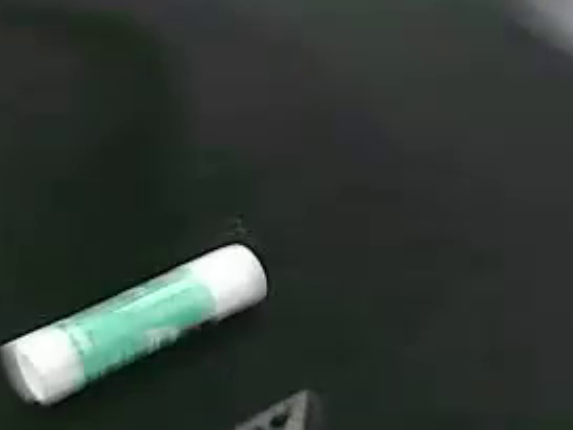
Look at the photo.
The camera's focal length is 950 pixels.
(1) Need depth of the glue stick @ (135, 321) from the camera. (in m) Number only.
Solution: 0.299
(2) Give the depth of the spot at pixel (284, 152) relative to the camera. (in m) Number only.
Solution: 0.376
(3) Tell me the distance from the viewpoint to the spot at pixel (559, 66). (in m) Number only.
Solution: 0.443
(4) From the camera's point of view, is the spot at pixel (515, 15) more than 1 metre away? Reply YES or NO.
Solution: NO
(5) For the spot at pixel (61, 395) and the spot at pixel (366, 99), which is farther from the camera?
Solution: spot at pixel (366, 99)
